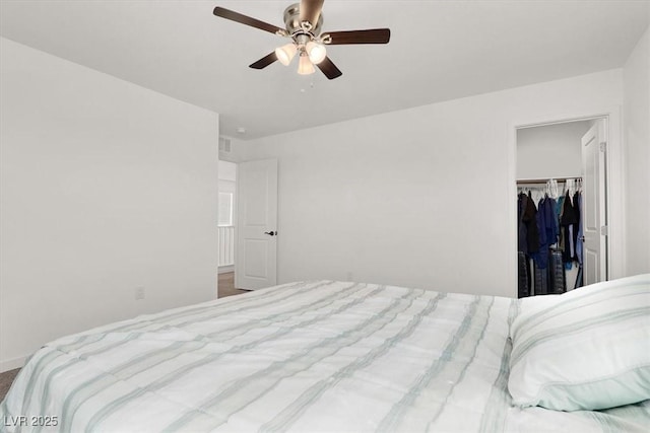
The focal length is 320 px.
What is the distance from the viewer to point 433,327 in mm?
1368

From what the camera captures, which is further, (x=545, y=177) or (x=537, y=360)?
(x=545, y=177)

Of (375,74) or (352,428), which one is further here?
(375,74)

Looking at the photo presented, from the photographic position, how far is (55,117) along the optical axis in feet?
8.39

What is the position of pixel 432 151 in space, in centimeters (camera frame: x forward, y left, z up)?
(359, -120, 73)

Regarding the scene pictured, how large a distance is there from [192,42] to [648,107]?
325cm

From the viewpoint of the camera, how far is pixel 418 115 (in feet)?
12.0

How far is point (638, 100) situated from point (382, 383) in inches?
117

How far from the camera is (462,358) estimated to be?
1.05m

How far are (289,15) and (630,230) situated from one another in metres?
3.09

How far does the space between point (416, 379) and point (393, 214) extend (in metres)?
3.00

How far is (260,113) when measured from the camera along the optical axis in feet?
12.6

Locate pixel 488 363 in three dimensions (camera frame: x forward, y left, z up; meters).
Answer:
(1.01, -0.52, -0.47)

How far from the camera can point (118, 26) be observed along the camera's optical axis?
7.16ft

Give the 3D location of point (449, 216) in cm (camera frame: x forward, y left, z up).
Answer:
(347, -135, 0)

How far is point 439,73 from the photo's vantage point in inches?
112

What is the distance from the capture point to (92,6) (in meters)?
1.98

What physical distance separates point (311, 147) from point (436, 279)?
2371 mm

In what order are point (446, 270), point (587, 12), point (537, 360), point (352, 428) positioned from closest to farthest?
point (352, 428) < point (537, 360) < point (587, 12) < point (446, 270)

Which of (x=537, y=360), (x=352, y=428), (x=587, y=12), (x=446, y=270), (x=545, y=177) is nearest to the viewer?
(x=352, y=428)

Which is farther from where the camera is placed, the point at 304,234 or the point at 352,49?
the point at 304,234

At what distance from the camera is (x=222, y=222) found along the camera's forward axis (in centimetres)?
705

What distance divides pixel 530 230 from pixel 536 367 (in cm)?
404
